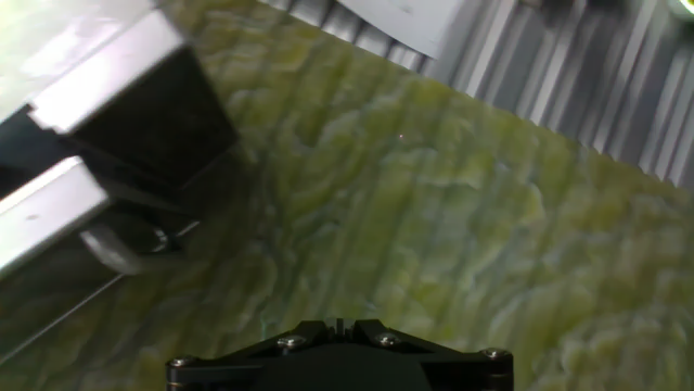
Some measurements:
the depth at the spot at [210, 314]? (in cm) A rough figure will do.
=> approx. 49 centimetres
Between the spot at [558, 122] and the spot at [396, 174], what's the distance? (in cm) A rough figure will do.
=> approx. 20 centimetres
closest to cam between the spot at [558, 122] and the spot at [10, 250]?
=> the spot at [10, 250]
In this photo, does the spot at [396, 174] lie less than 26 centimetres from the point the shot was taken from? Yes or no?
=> no
